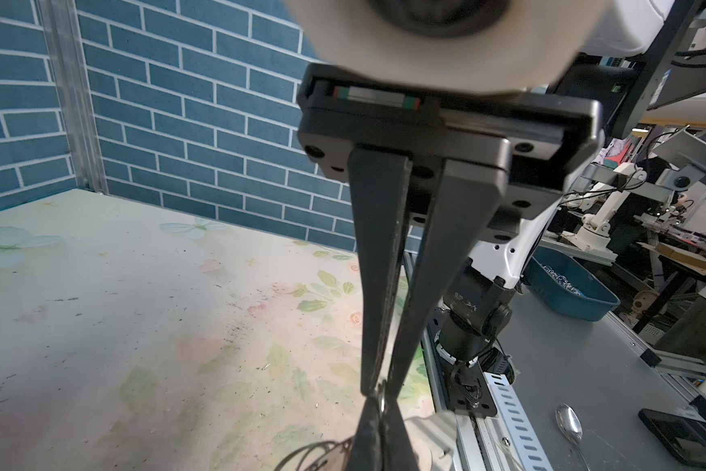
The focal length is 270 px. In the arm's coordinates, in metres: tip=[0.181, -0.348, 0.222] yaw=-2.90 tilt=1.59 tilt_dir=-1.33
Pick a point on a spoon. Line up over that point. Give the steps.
Spoon: pixel (569, 424)
Where the gripper would land: below the image
Error right in the image ≈ 0.322 m
Error up in the image ≈ 0.172 m
Image right, in the arm's axes = (cos(yaw), sin(yaw)) = (cos(-2.90), sin(-2.90)) = (-0.971, -0.239)
Image up, in the arm's axes = (-sin(yaw), cos(yaw)) = (0.239, -0.971)
Move = error right × image right + error up × image up = 0.322 × (-0.971, -0.239) + 0.172 × (0.239, -0.971) = (-0.272, -0.244) m
Goal = tip + move = (0.181, -0.348) + (-0.272, -0.244) = (-0.091, -0.592) m
Distance to move = √((-0.272)² + (-0.244)²) = 0.365 m
Lined up to begin with (within 0.02 m)? 0.365 ≥ 0.02, so no
